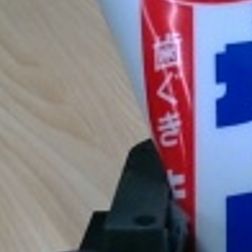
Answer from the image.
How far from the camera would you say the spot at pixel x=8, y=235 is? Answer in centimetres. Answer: 32.0
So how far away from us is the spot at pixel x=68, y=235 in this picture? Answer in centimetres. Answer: 31.7
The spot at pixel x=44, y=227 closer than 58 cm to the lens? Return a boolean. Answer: True
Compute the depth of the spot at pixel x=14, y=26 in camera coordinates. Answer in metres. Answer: 0.486
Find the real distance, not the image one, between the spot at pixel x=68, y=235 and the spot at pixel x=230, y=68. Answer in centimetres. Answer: 25.7
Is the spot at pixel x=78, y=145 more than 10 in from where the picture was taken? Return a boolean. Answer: True
